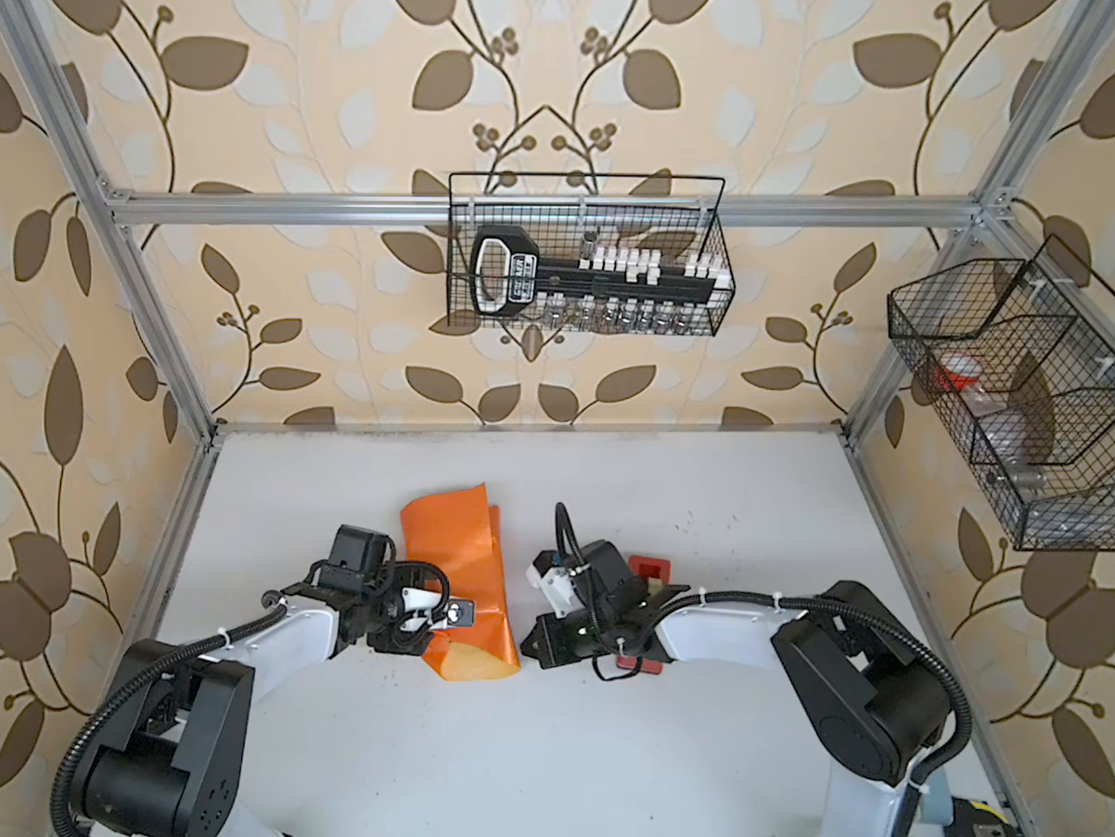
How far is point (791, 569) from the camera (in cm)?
104.2
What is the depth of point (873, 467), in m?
1.223
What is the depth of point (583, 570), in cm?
77.3
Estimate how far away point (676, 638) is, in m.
0.667
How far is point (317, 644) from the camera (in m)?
0.640
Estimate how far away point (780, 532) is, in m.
1.079
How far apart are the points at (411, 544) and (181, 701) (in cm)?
49.8
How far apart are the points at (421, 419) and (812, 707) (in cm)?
86.6
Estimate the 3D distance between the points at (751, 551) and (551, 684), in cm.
38.8
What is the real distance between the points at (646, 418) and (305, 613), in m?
0.804
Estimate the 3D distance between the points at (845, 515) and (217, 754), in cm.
100.8
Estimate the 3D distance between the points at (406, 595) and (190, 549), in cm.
43.3
